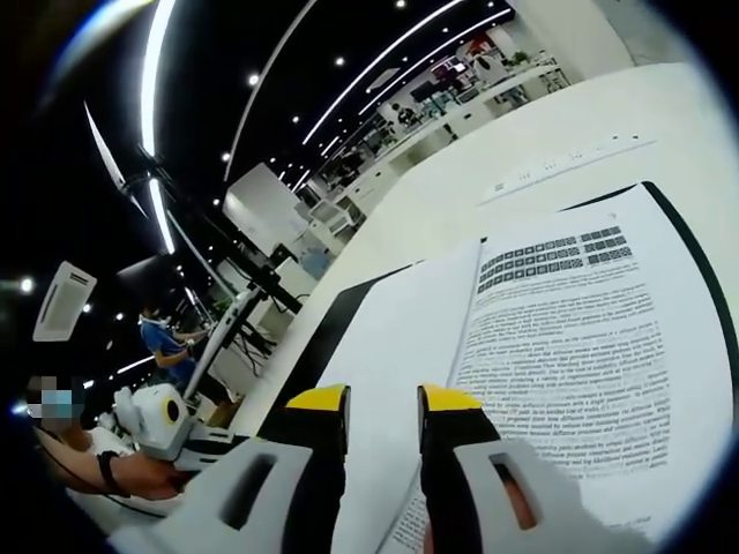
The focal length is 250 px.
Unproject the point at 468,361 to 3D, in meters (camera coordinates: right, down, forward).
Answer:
(0.060, 0.053, 0.150)

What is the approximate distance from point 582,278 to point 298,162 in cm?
593.5

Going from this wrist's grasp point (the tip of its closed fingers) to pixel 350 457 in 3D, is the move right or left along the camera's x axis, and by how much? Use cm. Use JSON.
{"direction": "left", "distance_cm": 2.6}

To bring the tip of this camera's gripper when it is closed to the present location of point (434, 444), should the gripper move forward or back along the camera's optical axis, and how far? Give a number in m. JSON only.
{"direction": "back", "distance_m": 0.055}

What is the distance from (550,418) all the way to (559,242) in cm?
13.5

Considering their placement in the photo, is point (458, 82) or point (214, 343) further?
point (458, 82)

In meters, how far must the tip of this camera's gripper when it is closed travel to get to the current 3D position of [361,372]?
0.111

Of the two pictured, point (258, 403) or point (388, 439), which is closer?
point (388, 439)

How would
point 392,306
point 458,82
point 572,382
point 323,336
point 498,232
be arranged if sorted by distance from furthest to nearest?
1. point 458,82
2. point 323,336
3. point 392,306
4. point 498,232
5. point 572,382

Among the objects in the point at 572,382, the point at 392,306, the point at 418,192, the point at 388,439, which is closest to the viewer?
the point at 572,382

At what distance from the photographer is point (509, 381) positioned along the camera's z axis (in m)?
0.117

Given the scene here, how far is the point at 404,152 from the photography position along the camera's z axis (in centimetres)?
259.0

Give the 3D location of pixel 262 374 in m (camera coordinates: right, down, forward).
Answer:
(-0.253, 0.201, 0.464)

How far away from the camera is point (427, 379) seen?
16.6 cm

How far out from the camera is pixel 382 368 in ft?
0.696

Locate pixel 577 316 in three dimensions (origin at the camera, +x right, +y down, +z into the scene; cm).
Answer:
(11.7, 2.0, 10.7)

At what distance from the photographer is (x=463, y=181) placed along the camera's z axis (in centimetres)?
41.8

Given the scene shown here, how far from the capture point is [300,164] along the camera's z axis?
16.409 feet

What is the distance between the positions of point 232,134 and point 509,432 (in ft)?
14.270

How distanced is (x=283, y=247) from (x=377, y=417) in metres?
4.359

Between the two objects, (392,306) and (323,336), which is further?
(323,336)

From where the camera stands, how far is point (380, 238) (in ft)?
1.728

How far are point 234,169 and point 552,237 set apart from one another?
17.033ft

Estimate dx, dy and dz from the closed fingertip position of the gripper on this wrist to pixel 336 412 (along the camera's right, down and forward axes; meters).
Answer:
(-0.020, -0.013, -0.045)

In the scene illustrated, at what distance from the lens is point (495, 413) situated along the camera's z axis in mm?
109

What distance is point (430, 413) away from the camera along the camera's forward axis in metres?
0.085

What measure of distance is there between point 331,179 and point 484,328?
17.717 feet
